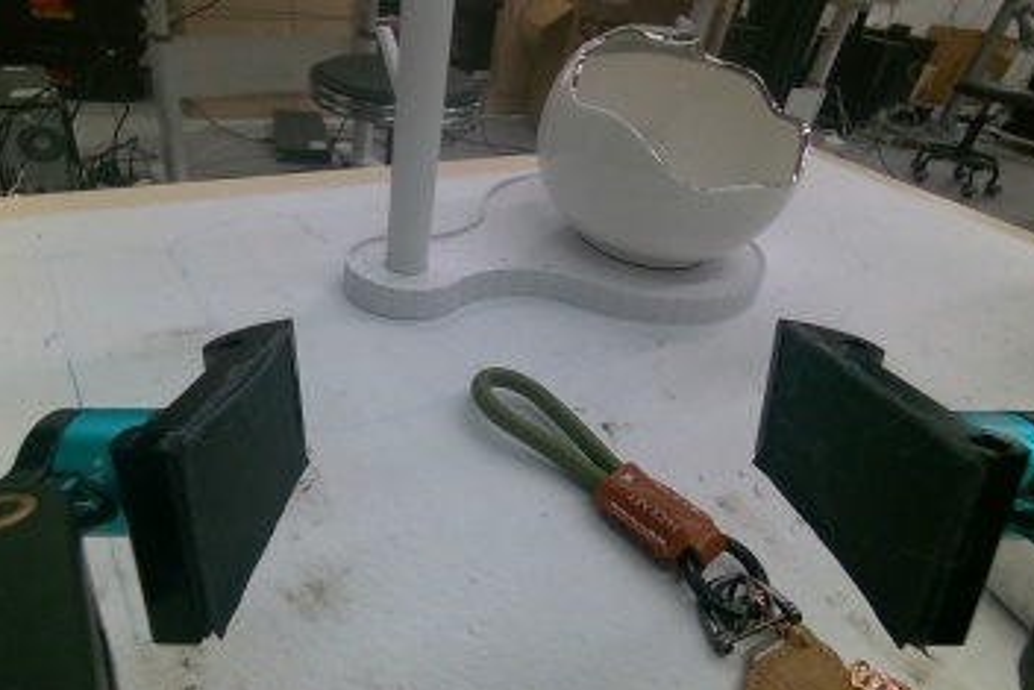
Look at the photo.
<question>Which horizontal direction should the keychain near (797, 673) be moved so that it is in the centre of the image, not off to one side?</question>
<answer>left</answer>
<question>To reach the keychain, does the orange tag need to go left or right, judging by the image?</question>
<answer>right</answer>
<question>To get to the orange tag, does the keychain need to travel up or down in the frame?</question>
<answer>up</answer>
